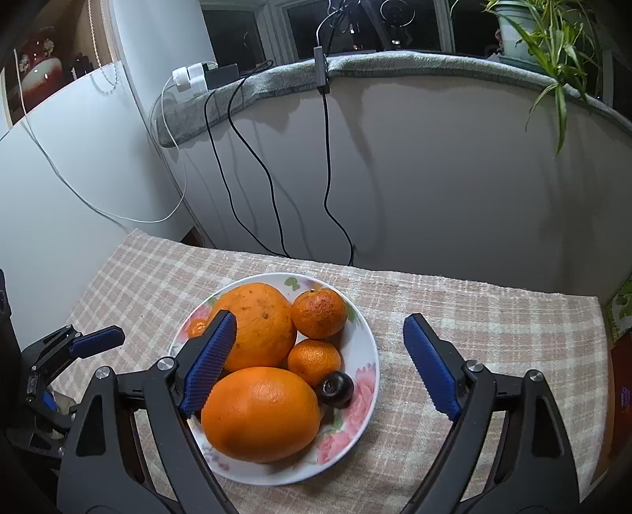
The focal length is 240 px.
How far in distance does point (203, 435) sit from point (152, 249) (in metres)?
0.343

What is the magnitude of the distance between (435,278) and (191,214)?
24.70 inches

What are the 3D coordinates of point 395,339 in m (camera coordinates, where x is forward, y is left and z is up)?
(0.186, -0.065, -0.074)

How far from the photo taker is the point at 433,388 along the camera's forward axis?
73mm

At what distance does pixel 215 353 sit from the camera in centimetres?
8.6

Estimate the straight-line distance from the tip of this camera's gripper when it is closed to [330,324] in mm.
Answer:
29

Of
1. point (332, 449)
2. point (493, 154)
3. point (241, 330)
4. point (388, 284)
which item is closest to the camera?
point (332, 449)

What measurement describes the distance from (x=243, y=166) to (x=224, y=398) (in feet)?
1.363

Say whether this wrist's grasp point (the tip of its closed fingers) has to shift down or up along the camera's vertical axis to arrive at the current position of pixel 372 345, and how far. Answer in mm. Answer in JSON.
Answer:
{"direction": "down", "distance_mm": 29}

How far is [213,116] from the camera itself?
1.167 feet

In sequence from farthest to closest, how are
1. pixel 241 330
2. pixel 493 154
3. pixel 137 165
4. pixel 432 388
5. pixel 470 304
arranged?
pixel 137 165
pixel 493 154
pixel 470 304
pixel 241 330
pixel 432 388

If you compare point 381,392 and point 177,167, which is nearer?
point 381,392

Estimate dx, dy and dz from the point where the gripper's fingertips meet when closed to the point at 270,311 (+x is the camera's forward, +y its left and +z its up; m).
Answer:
(0.033, 0.034, -0.006)

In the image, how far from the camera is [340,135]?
12.83 inches

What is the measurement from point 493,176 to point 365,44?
908mm

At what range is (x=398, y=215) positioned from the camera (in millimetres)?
389

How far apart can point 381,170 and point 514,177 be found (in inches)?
8.25

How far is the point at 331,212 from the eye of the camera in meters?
0.441

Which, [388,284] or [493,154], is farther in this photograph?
[493,154]

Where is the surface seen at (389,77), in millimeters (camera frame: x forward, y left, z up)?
(237, -89, 214)

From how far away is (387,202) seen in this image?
382 mm

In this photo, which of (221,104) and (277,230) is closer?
(221,104)

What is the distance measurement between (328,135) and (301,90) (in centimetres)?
7.9

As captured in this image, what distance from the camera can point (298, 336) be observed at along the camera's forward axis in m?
0.182

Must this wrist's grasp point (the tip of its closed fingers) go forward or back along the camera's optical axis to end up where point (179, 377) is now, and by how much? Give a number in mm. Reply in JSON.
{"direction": "back", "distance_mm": 66}

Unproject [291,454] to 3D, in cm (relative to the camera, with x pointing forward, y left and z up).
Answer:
(11.6, 1.7, -13.3)

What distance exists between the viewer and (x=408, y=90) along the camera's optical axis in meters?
0.242
